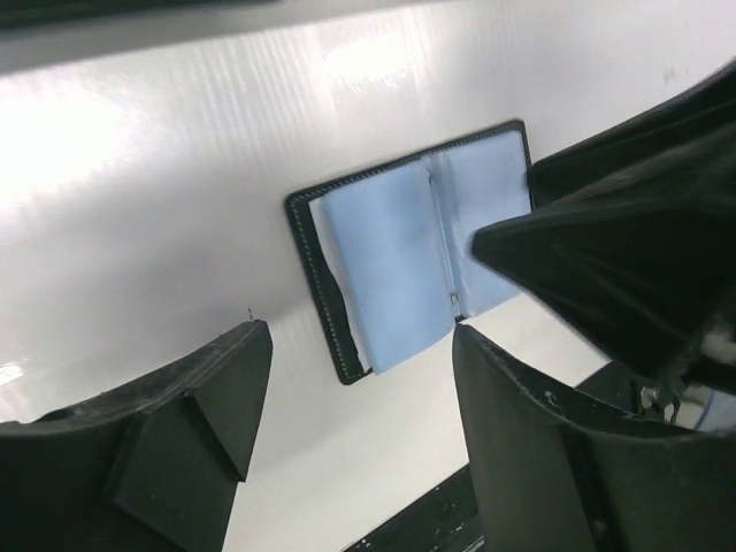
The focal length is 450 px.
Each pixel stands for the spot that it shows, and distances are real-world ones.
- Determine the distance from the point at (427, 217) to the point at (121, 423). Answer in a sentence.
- The distance of the point at (427, 217) from the point at (121, 423) is about 19.5 centimetres.
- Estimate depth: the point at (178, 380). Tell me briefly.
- The point at (178, 380) is at a depth of 9.2 centimetres.
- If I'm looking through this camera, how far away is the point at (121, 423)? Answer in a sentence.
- Seen from the camera, the point at (121, 423) lies at a depth of 6.6 centimetres.
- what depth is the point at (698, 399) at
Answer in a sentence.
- Looking through the camera, the point at (698, 399) is about 45.3 centimetres away.
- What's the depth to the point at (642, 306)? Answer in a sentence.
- Relative to the camera, the point at (642, 306) sits at a depth of 14.7 centimetres.
